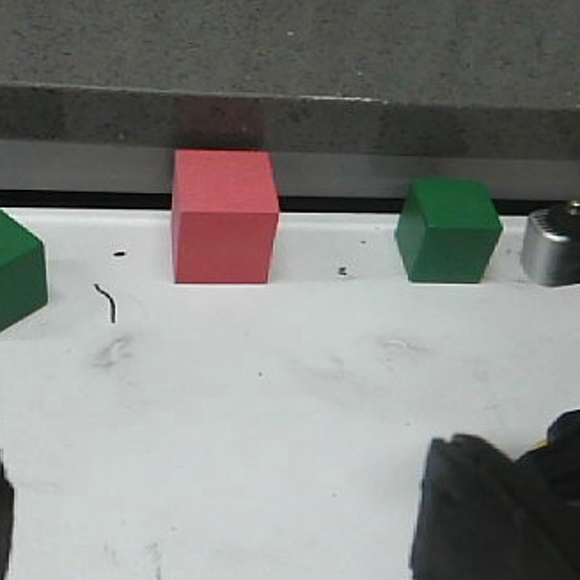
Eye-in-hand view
gripper aperture needed for the red cube at (224, 194), in cm? Number only.
=> 6.1
What depth does the camera see the red cube at (224, 194) at, in cm? Number only.
=> 51.7
